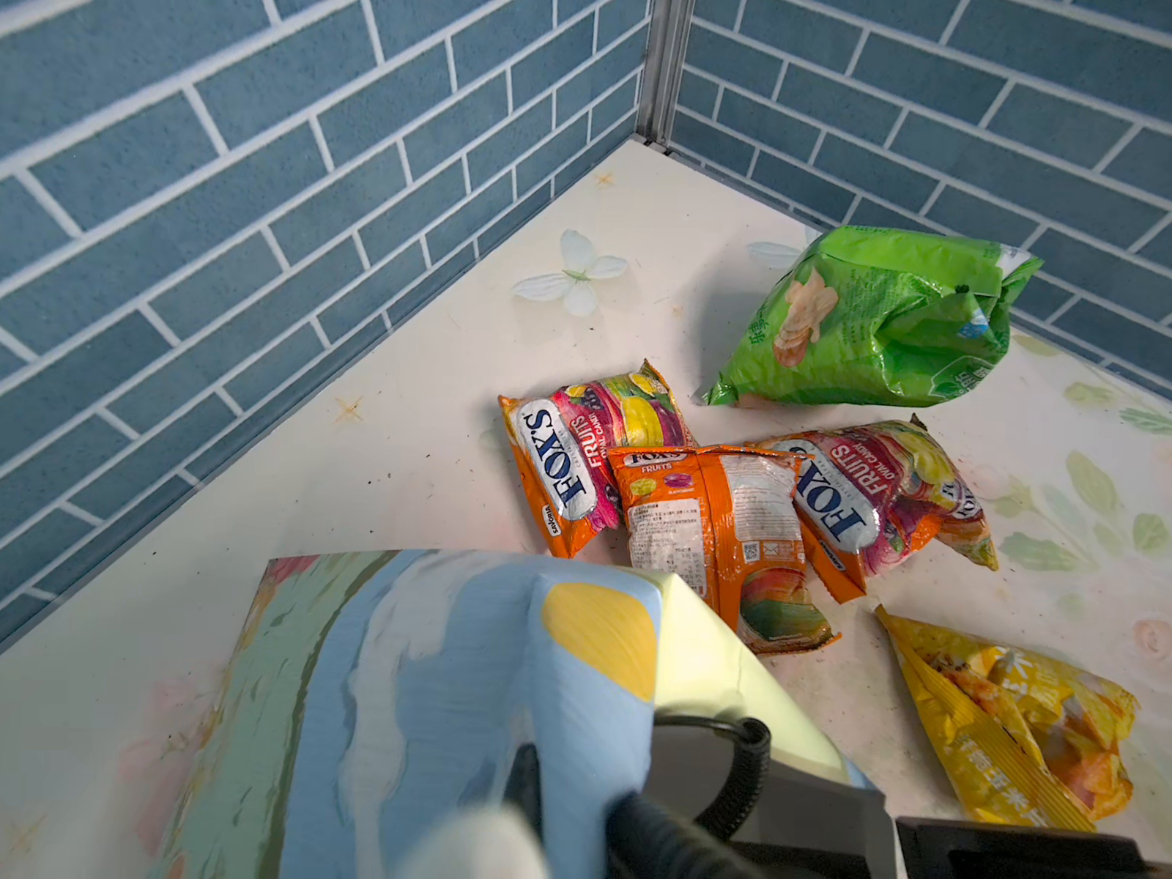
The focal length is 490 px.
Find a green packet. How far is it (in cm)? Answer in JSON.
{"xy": [885, 319], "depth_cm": 31.9}
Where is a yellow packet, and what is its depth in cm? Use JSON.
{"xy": [1026, 724], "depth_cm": 29.0}
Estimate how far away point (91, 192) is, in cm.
26.8
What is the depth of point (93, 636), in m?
0.35
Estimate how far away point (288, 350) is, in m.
0.42
